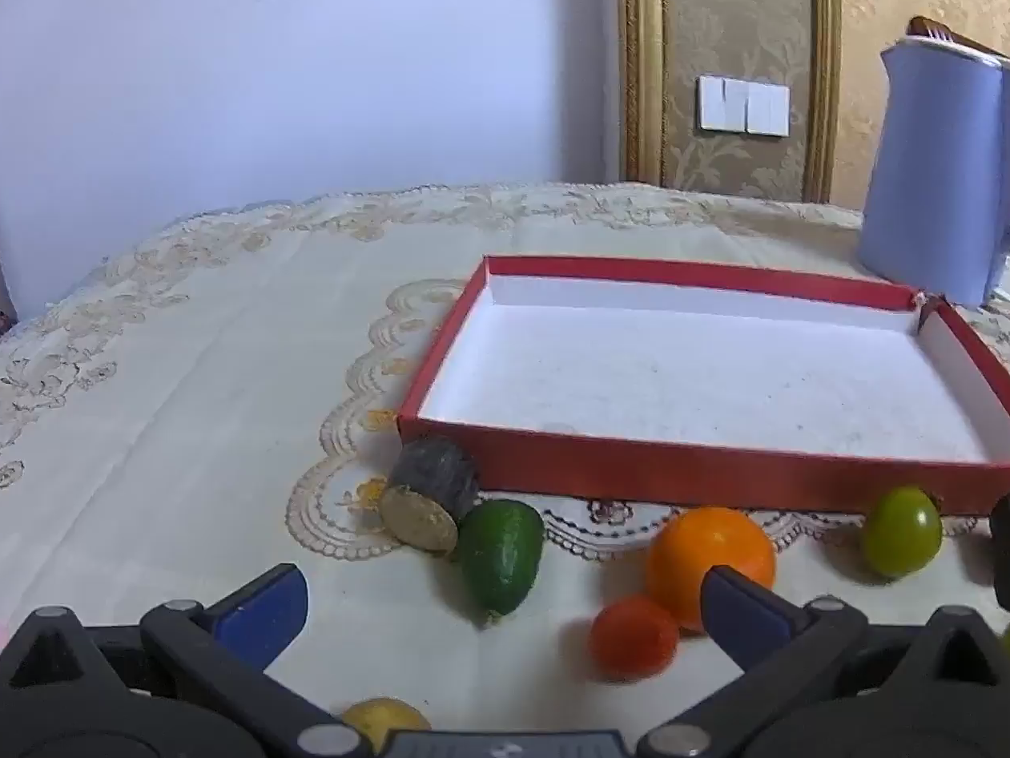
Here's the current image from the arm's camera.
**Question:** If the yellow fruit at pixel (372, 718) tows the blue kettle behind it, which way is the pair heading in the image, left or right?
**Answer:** left

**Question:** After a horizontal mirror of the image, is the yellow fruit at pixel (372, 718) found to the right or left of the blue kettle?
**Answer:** right

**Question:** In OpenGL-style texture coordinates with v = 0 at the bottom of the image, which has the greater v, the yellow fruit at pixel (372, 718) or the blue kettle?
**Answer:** the blue kettle

